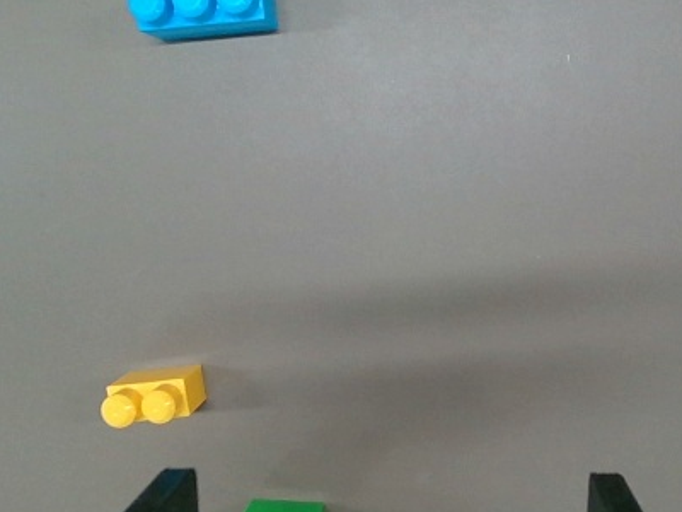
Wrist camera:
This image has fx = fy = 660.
Does the block at (234, 5) appear somewhere other than left of the photo's centre?
No
I want to add a text label beside the block at (234, 5) on its side facing the gripper. Should it go to the right or left of the block at (234, 5)?
Right
